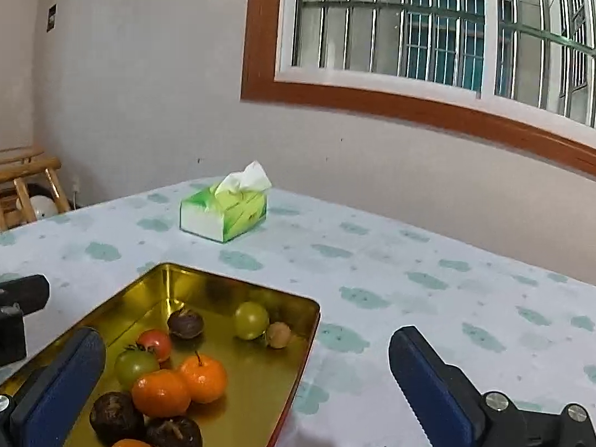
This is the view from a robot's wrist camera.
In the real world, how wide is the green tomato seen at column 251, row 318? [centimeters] Around 3.2 centimetres, I'd say.
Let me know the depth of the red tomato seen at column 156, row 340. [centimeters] It's roughly 27.1 centimetres from the lens.
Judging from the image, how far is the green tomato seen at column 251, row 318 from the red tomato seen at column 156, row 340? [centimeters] About 9.1 centimetres.
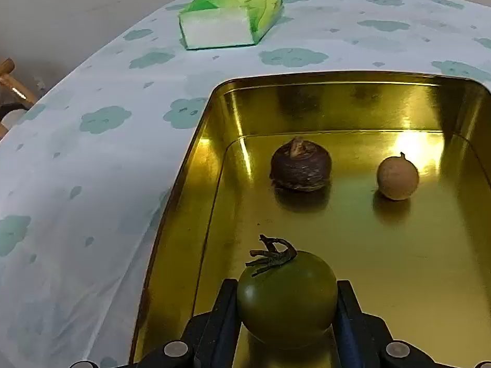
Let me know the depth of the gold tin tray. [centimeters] It's roughly 14.5 centimetres from the lens.
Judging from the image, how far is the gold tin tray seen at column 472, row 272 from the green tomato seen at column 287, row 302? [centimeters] About 10.8 centimetres.
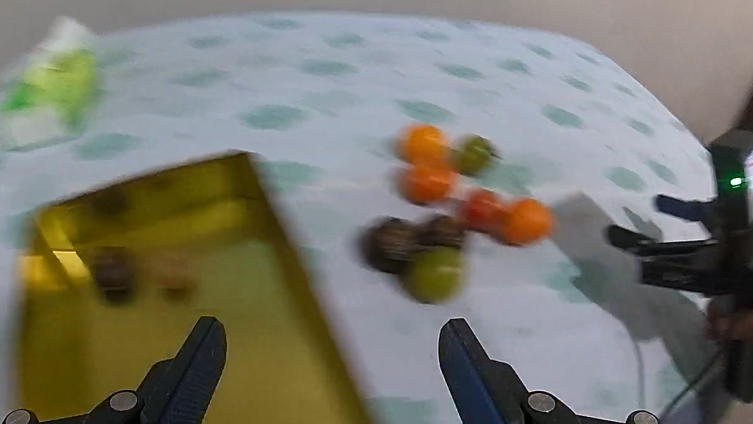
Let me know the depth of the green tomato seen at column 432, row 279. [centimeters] It's roughly 23.6 centimetres from the lens.
